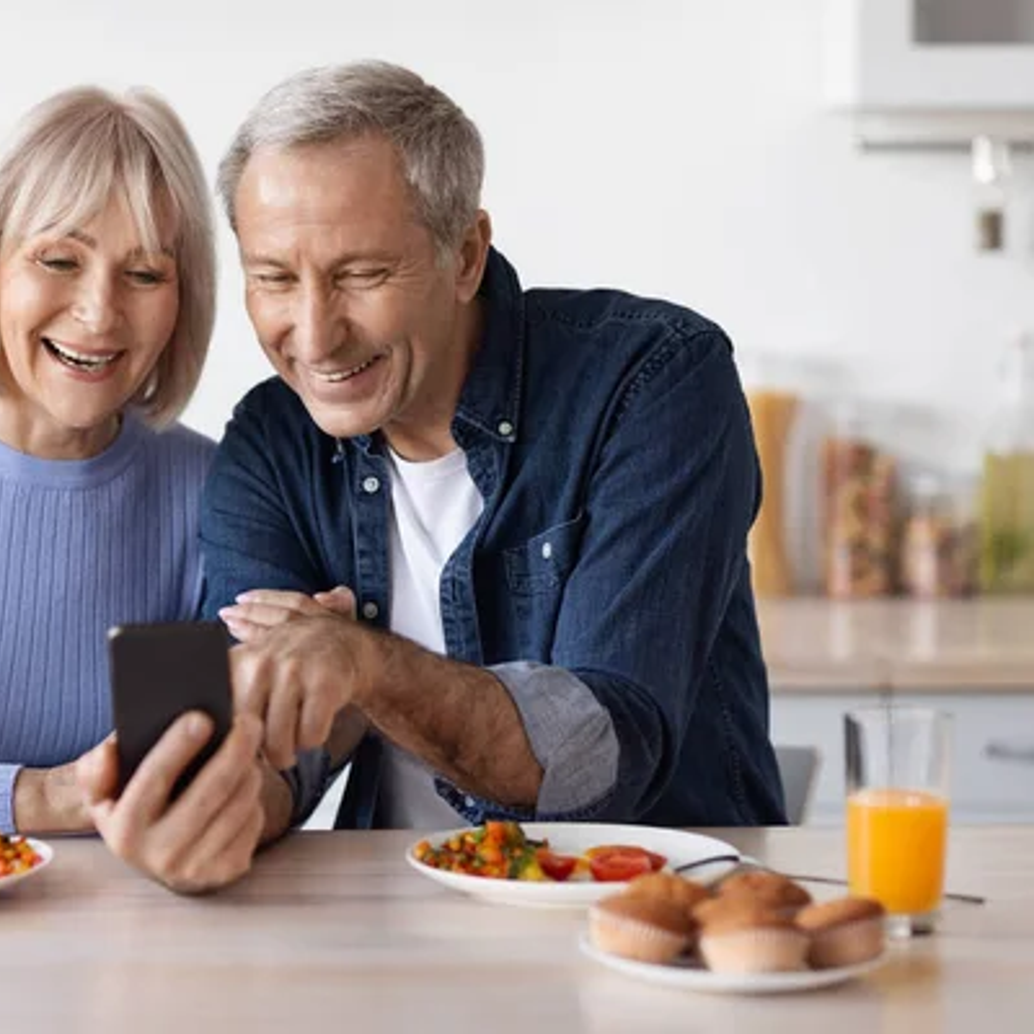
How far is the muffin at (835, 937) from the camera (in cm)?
130.0
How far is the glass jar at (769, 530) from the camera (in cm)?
333.6
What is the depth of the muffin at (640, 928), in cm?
132.1
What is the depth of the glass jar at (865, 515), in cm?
333.4
